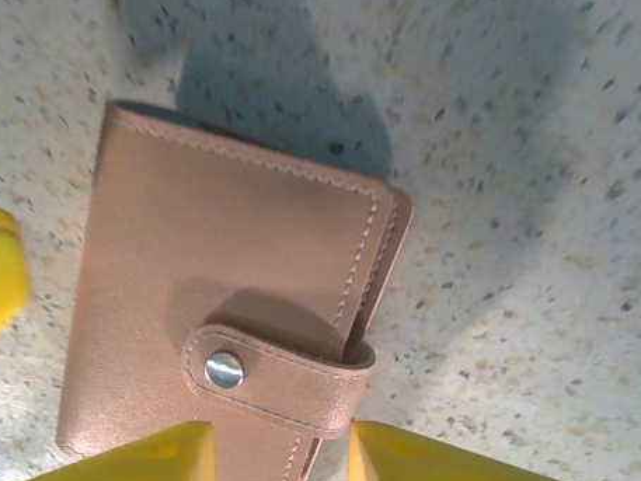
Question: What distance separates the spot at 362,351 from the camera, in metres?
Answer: Close to 0.14 m.

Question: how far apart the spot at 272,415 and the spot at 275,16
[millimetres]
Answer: roughly 96 mm

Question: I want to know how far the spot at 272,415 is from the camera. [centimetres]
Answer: That's 13 cm.

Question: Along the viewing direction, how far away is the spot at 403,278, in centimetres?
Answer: About 14 cm from the camera.

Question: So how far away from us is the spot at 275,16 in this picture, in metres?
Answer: Roughly 0.13 m from the viewpoint.

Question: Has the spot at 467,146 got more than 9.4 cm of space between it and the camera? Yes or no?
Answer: Yes

